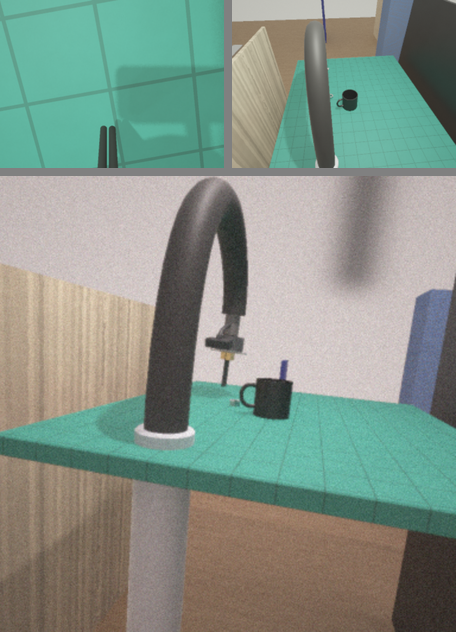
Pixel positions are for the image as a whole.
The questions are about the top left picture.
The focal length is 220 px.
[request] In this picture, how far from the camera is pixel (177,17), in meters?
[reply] 0.135 meters.
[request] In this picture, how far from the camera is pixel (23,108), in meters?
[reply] 0.145 meters.
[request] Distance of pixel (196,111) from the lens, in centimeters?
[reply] 15.2 centimeters.
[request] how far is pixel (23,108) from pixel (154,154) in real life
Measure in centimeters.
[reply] 9.5 centimeters.
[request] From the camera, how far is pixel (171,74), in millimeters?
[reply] 144 millimeters.
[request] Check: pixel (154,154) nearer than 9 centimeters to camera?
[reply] No.
